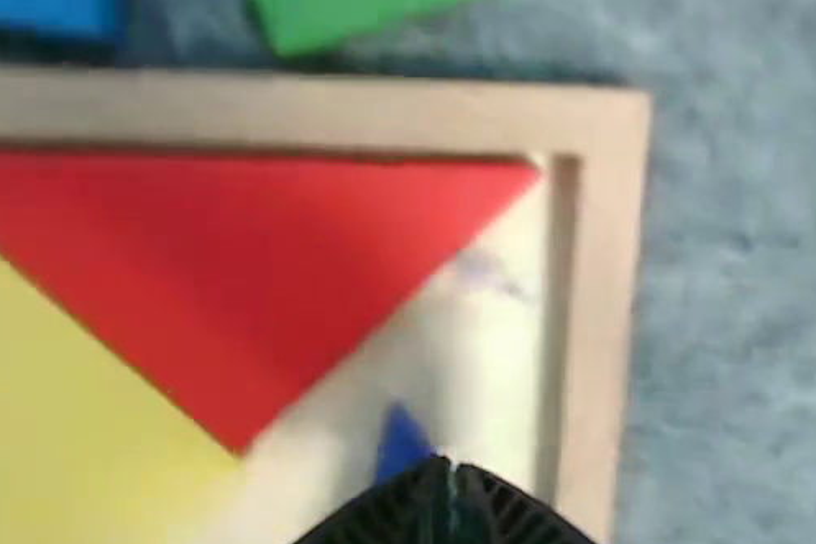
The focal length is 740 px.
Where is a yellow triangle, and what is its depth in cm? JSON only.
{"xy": [91, 479], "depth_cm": 12.8}
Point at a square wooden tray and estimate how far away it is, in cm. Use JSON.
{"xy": [586, 135], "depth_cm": 10.7}
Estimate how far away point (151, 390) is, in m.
0.123
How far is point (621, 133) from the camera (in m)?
0.107
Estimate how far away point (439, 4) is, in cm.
10.3
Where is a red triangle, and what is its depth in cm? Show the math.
Pixel: (229, 275)
Endpoints: (239, 449), (247, 158)
Apparent size = √((247 − 239)² + (449 − 158)²) = 291 px
Physical size ≈ 4.8 cm
Distance from the camera = focal length × physical size ÷ apparent size = 740 × 4.8 ÷ 291 = 12.2 cm
